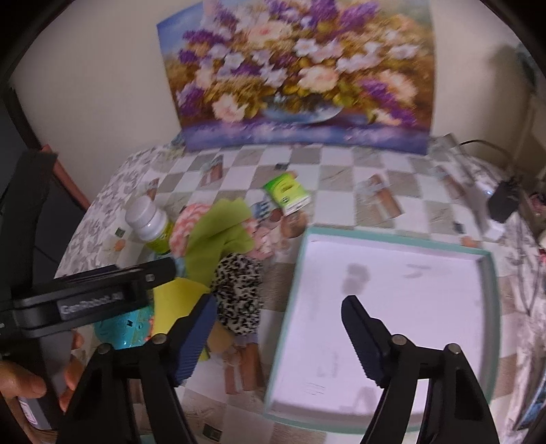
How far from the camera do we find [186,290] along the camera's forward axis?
0.205m

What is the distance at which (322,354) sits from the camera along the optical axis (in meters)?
0.206

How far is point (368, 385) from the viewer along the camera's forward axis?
176mm

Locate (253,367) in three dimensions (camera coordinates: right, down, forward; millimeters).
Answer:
(-27, 149, 213)

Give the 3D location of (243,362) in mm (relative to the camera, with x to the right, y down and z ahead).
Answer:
(-39, 146, 218)

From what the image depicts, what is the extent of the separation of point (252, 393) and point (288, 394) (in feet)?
0.139

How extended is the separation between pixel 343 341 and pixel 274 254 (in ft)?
0.478

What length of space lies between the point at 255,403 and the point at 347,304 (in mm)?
187

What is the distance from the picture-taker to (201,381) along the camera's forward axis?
20.9 cm

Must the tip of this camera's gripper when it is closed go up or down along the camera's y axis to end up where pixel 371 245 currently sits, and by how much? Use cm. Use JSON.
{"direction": "up", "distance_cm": 3.1}

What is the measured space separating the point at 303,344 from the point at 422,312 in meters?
0.153

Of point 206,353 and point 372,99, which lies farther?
point 372,99

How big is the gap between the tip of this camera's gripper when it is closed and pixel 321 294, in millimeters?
129

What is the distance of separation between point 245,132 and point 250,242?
0.306m

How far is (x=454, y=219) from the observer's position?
25.6cm

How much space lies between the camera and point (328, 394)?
180 millimetres

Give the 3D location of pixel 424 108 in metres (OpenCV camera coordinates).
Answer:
(0.293, -0.263, 0.276)

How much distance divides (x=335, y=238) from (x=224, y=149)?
0.360 meters

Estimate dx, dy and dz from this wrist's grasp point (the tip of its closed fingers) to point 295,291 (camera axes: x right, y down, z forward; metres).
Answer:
(0.020, 0.020, 0.101)

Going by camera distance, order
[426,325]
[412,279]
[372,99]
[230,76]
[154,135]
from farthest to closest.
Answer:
1. [154,135]
2. [230,76]
3. [372,99]
4. [412,279]
5. [426,325]

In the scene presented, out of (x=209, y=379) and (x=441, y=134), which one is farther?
(x=441, y=134)

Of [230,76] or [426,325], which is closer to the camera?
[426,325]

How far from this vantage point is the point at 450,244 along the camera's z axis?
0.700 feet

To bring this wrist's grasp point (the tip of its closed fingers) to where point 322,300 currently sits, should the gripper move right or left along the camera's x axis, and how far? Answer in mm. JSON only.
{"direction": "right", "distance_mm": 53}

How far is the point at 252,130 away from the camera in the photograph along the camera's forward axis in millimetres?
424

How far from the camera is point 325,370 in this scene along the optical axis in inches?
7.71

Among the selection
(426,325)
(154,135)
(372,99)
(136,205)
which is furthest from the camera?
(154,135)
